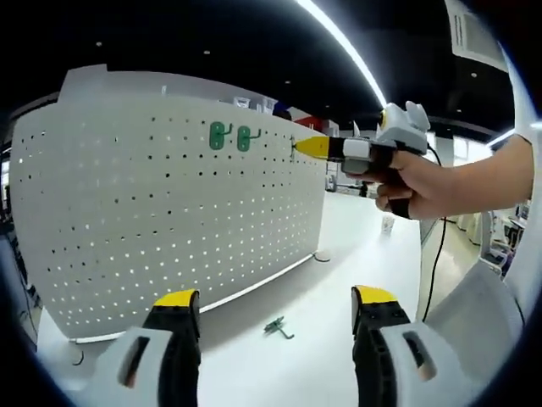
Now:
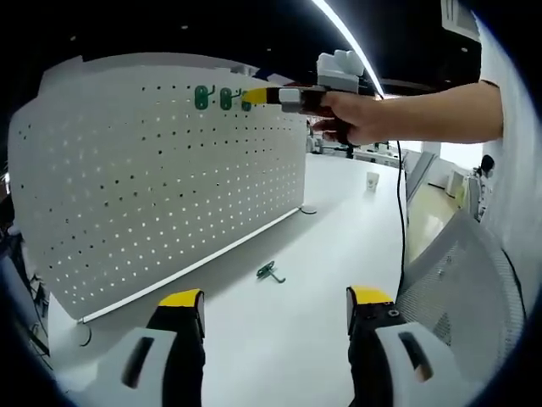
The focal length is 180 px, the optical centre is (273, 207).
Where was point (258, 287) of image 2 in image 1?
[264, 343]
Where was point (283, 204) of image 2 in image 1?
[297, 251]
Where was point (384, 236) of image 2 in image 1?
[399, 286]
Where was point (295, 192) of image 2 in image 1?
[310, 238]
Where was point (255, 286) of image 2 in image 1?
[261, 341]
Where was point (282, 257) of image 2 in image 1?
[292, 311]
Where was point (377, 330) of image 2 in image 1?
on the gripper
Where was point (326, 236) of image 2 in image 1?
[339, 289]
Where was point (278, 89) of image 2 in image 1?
moved
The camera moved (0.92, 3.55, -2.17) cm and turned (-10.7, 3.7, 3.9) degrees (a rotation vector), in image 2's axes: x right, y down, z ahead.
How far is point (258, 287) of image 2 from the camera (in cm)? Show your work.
Match in image 1: (264, 343)
Lens distortion: too large to triangulate
Estimated depth ≈ 29.1 cm
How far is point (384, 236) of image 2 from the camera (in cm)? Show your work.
Match in image 1: (399, 286)
Lens distortion: too large to triangulate
Estimated depth ≈ 42.9 cm
